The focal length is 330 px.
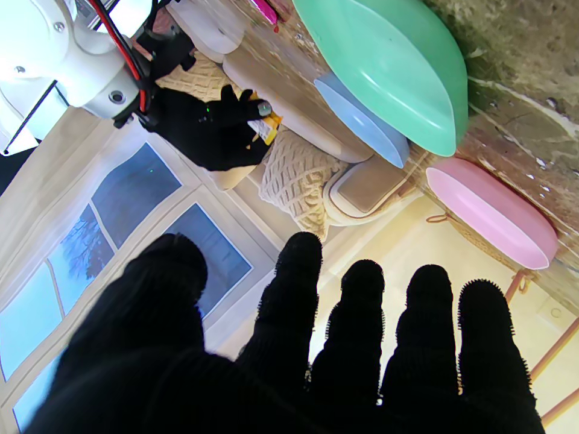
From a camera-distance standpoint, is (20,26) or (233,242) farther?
(233,242)

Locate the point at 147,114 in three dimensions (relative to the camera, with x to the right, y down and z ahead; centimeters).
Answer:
(-14.0, -10.2, 34.3)

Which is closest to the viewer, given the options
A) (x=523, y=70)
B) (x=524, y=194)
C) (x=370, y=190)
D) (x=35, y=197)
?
(x=523, y=70)

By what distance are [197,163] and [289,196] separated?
1.012ft

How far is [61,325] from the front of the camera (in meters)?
0.791

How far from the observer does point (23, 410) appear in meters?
0.758

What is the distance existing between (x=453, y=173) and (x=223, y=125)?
232mm

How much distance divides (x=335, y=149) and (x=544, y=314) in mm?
475

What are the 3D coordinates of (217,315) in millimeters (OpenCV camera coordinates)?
(-138, 192, 655)

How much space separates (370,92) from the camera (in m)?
0.263

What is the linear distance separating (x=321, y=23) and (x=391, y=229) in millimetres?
481

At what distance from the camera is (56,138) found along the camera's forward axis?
39.22 inches

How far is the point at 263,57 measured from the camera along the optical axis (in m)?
0.676

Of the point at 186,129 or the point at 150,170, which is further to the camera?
the point at 150,170

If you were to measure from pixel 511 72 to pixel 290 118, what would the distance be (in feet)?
2.042

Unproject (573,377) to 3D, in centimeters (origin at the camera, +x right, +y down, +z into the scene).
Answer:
(43.4, 24.6, 45.8)

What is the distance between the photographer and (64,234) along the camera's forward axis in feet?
2.863

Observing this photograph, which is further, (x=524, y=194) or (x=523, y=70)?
(x=524, y=194)

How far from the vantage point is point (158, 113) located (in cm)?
34.7

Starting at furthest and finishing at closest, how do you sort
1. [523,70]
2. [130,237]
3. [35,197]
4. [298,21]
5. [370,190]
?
1. [35,197]
2. [130,237]
3. [370,190]
4. [298,21]
5. [523,70]

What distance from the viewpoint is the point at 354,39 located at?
23.1 centimetres

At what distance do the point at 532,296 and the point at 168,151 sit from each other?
0.819m

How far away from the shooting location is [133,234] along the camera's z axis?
789mm
